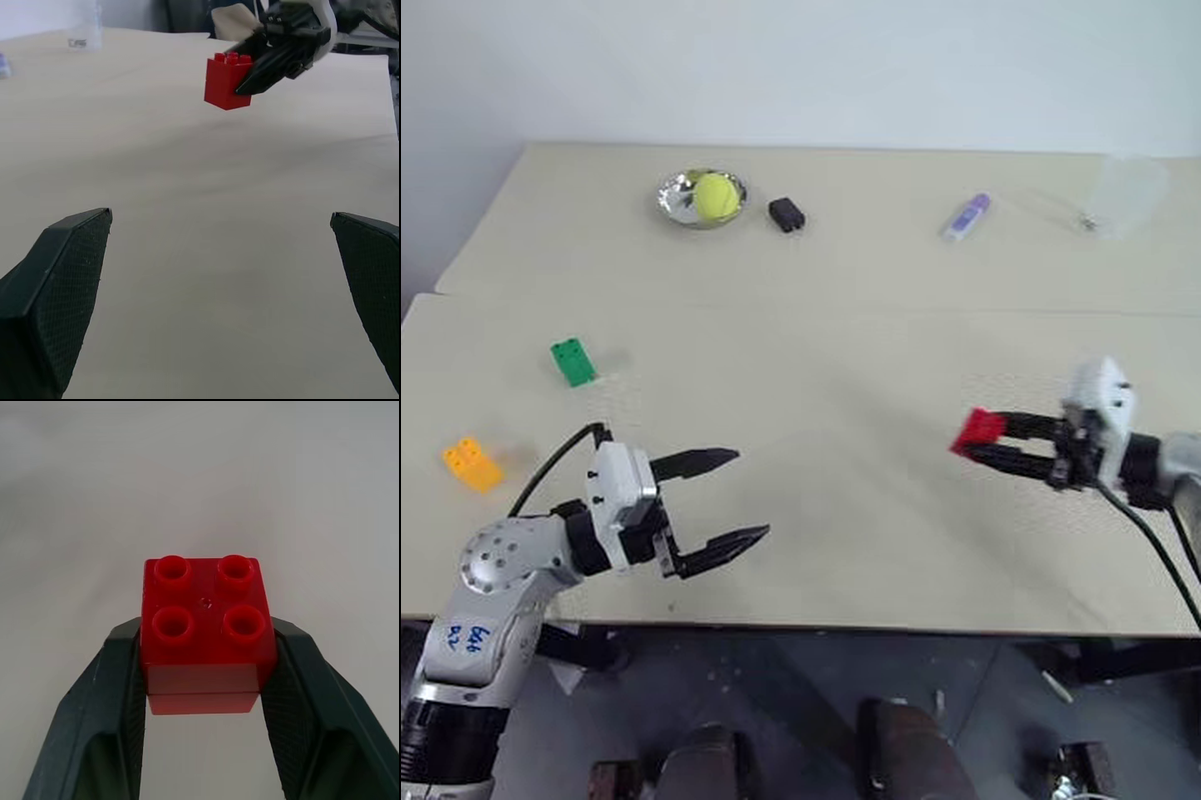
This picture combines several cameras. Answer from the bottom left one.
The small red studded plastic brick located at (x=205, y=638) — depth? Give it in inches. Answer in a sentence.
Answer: The range from the camera to the small red studded plastic brick located at (x=205, y=638) is 2.9 inches.
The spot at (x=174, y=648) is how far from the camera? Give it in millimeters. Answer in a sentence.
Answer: The distance between the lens and the spot at (x=174, y=648) is 73 millimeters.
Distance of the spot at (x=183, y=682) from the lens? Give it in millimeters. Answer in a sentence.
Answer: The depth of the spot at (x=183, y=682) is 79 millimeters.
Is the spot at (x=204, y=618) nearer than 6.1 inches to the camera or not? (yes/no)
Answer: Yes
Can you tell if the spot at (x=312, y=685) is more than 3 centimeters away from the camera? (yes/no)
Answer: Yes
